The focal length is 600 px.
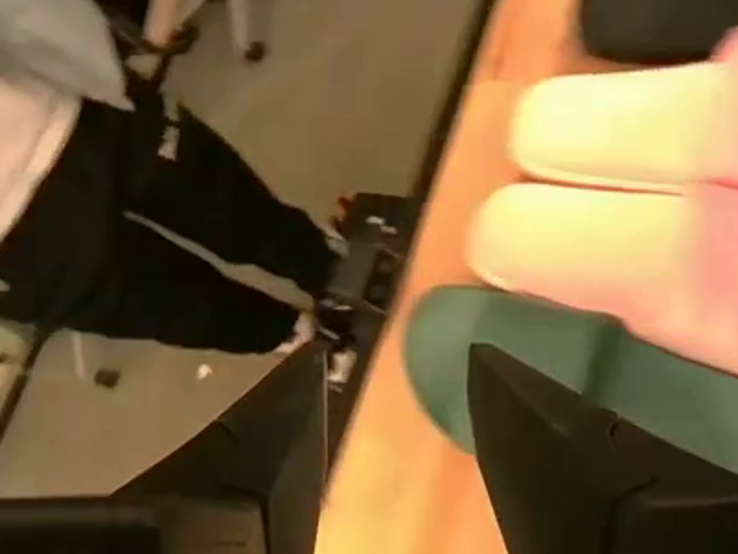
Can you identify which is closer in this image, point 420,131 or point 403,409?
point 403,409

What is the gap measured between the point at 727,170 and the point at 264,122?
1630 mm

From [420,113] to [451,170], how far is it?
3.772 ft

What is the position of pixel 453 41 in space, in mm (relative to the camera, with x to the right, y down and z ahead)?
(223, -622, 1576)

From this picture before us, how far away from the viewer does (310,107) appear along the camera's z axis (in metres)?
1.747

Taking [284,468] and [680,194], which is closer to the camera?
[284,468]

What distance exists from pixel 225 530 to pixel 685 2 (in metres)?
0.430

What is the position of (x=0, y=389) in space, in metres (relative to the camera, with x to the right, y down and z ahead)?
(-1.297, 0.396, 2.067)

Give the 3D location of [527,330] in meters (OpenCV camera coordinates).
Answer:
(0.089, 0.030, 0.341)

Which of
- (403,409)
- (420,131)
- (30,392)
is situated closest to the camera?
(403,409)

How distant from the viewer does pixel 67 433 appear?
6.028 feet

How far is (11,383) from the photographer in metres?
2.076

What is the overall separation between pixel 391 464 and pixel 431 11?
1.523m

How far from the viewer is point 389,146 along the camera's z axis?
156.5 cm

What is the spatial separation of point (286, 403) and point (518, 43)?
450 mm

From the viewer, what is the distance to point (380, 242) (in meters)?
0.423

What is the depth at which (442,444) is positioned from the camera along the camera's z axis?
391 mm

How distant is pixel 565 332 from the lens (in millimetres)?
327

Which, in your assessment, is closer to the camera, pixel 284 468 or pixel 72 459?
pixel 284 468

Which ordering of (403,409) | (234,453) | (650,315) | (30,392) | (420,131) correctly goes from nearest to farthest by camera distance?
(234,453), (650,315), (403,409), (420,131), (30,392)

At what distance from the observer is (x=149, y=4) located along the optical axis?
200.7cm

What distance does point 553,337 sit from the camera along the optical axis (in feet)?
1.081

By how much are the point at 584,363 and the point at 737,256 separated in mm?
93
